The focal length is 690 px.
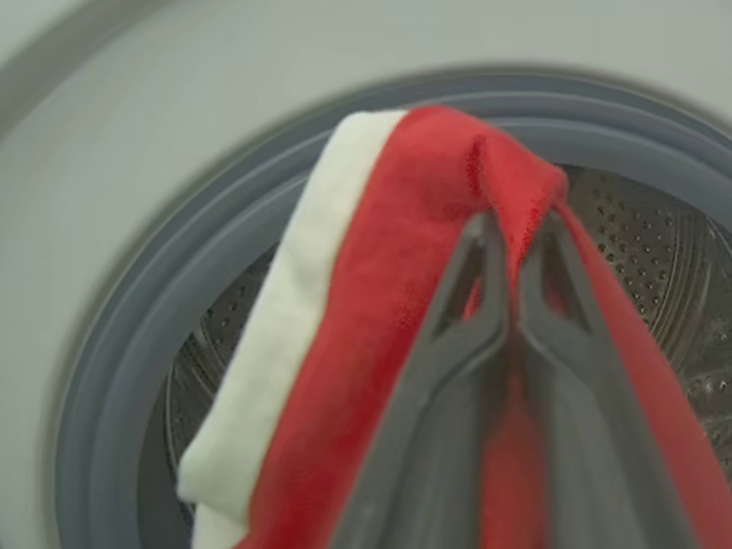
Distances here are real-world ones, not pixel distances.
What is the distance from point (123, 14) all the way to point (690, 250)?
0.24 metres

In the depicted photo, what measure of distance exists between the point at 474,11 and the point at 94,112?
5.20 inches

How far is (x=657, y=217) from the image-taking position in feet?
0.95

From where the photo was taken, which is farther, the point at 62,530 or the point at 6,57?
the point at 62,530

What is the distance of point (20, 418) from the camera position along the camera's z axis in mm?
291

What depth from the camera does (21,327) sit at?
0.28 m

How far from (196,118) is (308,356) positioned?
0.15m

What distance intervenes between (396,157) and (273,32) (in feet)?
0.47

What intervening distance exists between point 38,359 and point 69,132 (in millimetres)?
85

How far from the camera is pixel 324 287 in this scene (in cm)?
12.0

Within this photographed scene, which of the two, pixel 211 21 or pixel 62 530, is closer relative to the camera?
pixel 211 21

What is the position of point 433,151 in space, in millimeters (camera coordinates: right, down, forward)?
(11, -20, 112)

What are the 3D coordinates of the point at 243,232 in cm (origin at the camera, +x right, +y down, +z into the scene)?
(-4.2, -1.5, 26.0)

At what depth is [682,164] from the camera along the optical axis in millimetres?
241

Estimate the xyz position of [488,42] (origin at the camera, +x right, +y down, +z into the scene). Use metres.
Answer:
(0.041, -0.081, 0.234)

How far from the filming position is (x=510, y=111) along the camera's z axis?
0.785ft

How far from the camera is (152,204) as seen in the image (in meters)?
0.26

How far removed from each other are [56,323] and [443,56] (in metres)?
0.17

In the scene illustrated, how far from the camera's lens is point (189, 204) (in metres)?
0.26

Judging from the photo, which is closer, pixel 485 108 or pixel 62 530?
pixel 485 108

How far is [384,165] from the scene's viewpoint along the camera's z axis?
0.376 ft
